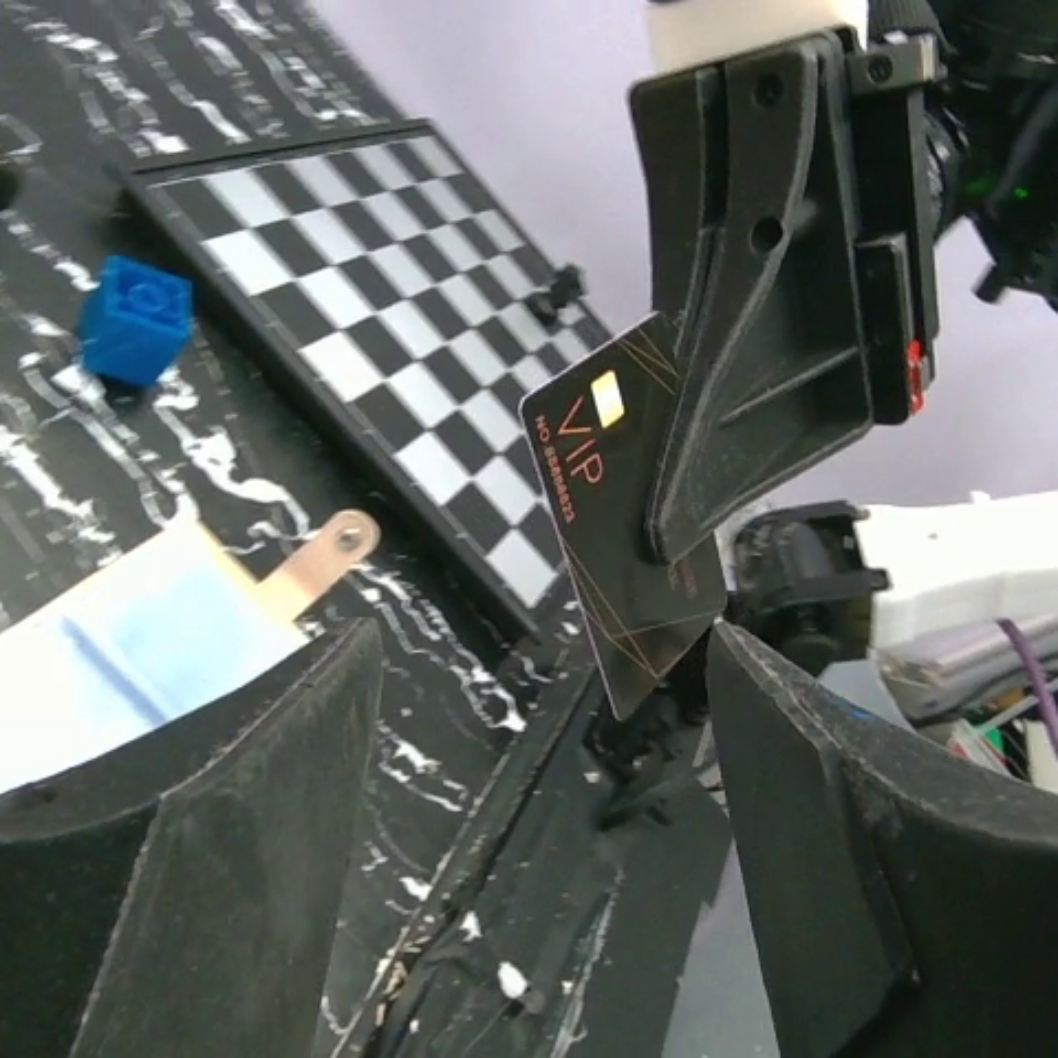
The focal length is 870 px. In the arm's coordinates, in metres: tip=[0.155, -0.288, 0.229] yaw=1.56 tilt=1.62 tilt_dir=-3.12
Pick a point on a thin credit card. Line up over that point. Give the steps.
Thin credit card: at (596, 419)
Where the gripper would land: (88, 945)
Error right in the picture ≈ 0.008 m
Error up in the picture ≈ 0.058 m
Picture right, in the arm's axes = (cos(yaw), sin(yaw)) = (cos(1.56), sin(1.56)) = (0.011, 1.000)
Picture up, in the arm's axes = (-sin(yaw), cos(yaw)) = (-1.000, 0.011)
Move = error right × picture right + error up × picture up = 0.008 × (0.011, 1.000) + 0.058 × (-1.000, 0.011) = (-0.058, 0.009) m
Target = tip + move = (0.155, -0.288) + (-0.058, 0.009) = (0.097, -0.279) m
Length of the move = √((-0.058)² + 0.009²) = 0.059 m
Lined up before the move (within 0.02 m)? 0.059 ≥ 0.02, so no
